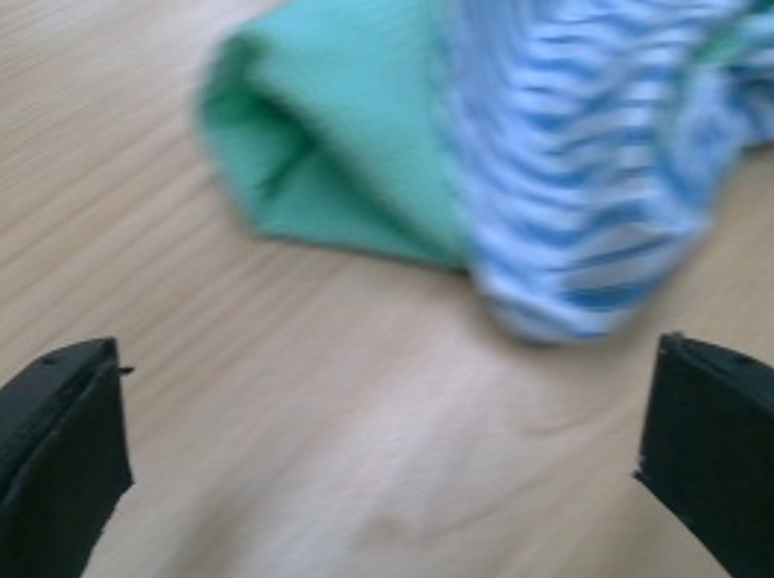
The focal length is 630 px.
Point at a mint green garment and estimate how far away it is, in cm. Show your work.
Pixel: (316, 103)
Endpoints: (204, 139), (437, 120)
Size in the image = sqrt((437 - 204)^2 + (139 - 120)^2) = 234 px
Physical size: about 6.2 cm
Distance = focal length * physical size / size in the image = 630 * 6.2 / 234 = 16.7 cm
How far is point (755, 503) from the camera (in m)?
0.075
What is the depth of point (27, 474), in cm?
6.8
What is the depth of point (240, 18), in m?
0.207
